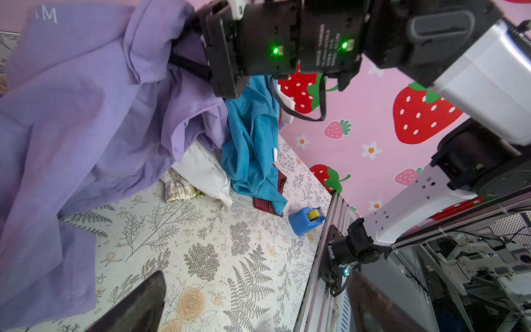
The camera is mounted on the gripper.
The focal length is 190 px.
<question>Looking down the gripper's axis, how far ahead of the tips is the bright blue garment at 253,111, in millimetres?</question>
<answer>296 millimetres or so.</answer>
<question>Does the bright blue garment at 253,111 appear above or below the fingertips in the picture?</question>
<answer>The bright blue garment at 253,111 appears above the fingertips in the picture.</answer>
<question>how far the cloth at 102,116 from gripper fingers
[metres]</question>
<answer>Close to 0.165 metres.</answer>
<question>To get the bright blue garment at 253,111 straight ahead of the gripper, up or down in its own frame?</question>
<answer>You'd move up.</answer>
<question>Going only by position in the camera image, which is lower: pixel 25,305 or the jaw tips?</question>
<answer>In the camera image, pixel 25,305 appears lower than the jaw tips.</answer>
